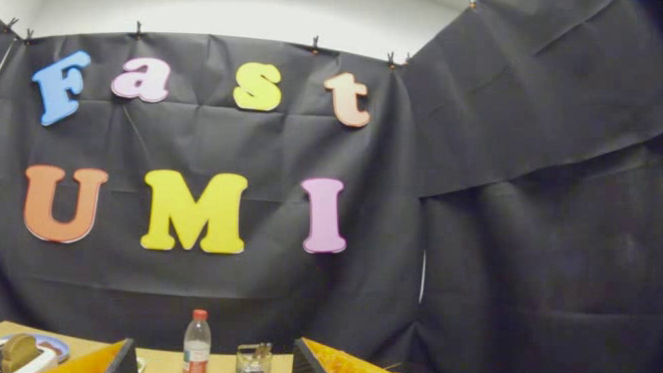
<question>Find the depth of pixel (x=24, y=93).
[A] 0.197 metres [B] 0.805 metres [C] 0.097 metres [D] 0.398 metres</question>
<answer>[B]</answer>
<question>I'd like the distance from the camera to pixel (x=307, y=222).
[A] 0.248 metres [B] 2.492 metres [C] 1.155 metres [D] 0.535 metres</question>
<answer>[C]</answer>
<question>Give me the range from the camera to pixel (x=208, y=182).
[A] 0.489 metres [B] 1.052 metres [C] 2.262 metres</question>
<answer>[B]</answer>
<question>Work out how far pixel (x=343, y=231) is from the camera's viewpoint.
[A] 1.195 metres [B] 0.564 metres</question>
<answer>[A]</answer>
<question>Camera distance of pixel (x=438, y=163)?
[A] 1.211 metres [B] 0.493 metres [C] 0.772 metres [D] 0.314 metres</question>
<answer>[A]</answer>
